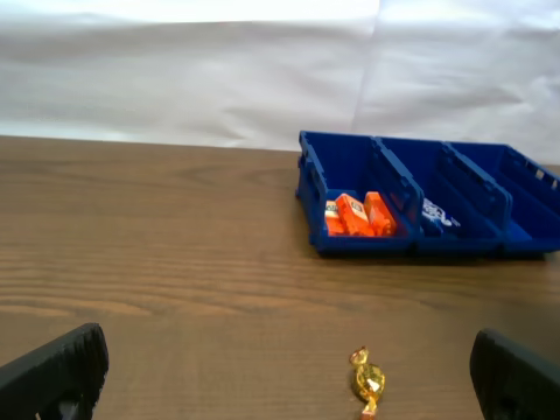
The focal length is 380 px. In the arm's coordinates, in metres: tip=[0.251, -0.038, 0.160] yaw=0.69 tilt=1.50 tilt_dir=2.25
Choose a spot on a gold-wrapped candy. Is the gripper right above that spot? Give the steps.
Gold-wrapped candy: at (366, 382)
Where the gripper would land: below the picture
Gap right in the picture ≈ 0.075 m
Gap up in the picture ≈ 0.102 m
Picture right, in the arm's axes = (cos(yaw), sin(yaw)) = (cos(0.69), sin(0.69)) = (0.771, 0.637)
Picture up, in the arm's axes = (-sin(yaw), cos(yaw)) = (-0.637, 0.771)
Move = gap right * picture right + gap up * picture up = 0.075 * (0.771, 0.637) + 0.102 * (-0.637, 0.771) = (-0.007, 0.126) m
Target = tip + move = (0.251, -0.038) + (-0.007, 0.126) = (0.244, 0.088) m
Distance to move = sqrt((-0.007)^2 + 0.126^2) = 0.126 m
Lined up (within 0.02 m)? 0.126 >= 0.02, so no
